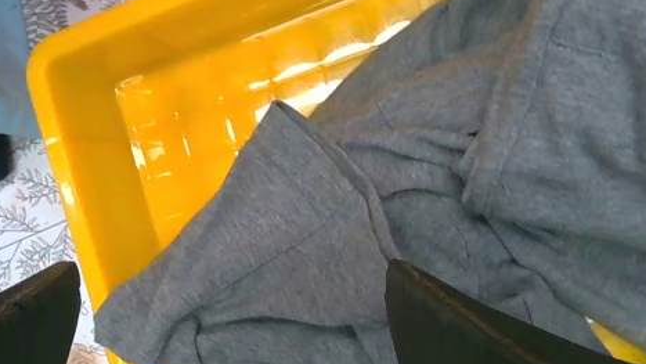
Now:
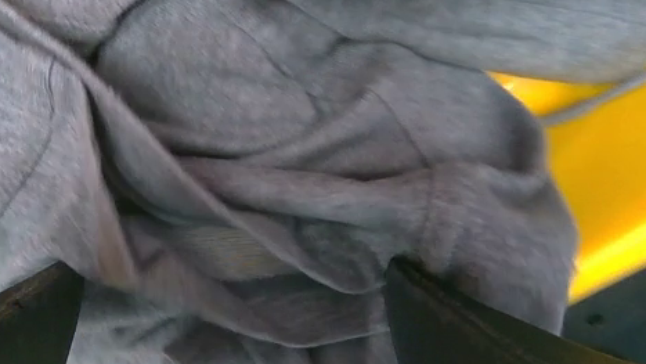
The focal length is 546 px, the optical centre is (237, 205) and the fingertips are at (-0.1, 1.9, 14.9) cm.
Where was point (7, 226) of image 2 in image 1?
[264, 271]
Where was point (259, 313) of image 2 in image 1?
out of view
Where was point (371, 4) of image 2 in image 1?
[536, 247]
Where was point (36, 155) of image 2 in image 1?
[302, 238]
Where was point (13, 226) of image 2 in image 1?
[267, 272]
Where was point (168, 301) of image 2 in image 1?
out of view
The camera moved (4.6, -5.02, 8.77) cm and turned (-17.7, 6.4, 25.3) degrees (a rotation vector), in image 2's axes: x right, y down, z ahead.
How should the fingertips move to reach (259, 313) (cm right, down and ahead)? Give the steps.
Match in image 1: out of view, so can't triangulate
Estimated depth ~ 14.8 cm
Right of the camera = (x - centre x) * depth / focal length = (259 - 237) * 14.8 / 546 = 0.6 cm
Down from the camera = (y - centre y) * depth / focal length = (313 - 205) * 14.8 / 546 = 2.9 cm
Offset = (right, down, depth) - fingertips = (0.6, 2.9, 14.8) - (-0.1, 1.9, 14.9) = (0.7, 1.0, -0.1) cm
Between the fingers? yes
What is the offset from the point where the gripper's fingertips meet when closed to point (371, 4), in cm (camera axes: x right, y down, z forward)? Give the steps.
Match in image 1: (536, 247)
Lens distortion: small
Corrected for the turn = (536, 247) rotated by (17.7, -6.4, -25.3) degrees = (430, -38)
Parallax in x = 430 - 371 = 59 px
Pixels from centre = 430 - 237 = 193 px
Depth = (focal length * move right - pixels from centre * move ahead) / parallax = (546 * 4.6 - 193 * 8.77) / 59 = (2511.6 - 1692.61) / 59 = 818.99 / 59 = 13.9 cm
Right of the camera = (x - centre x) * depth / focal length = (371 - 237) * 13.9 / 546 = 3.4 cm
Down from the camera = (y - centre y) * depth / focal length = (4 - 205) * 13.9 / 546 = -5.1 cm
Offset = (right, down, depth) - fingertips = (3.4, -5.1, 13.9) - (-0.1, 1.9, 14.9) = (3.5, -7.0, -1.0) cm
Between the fingers? no
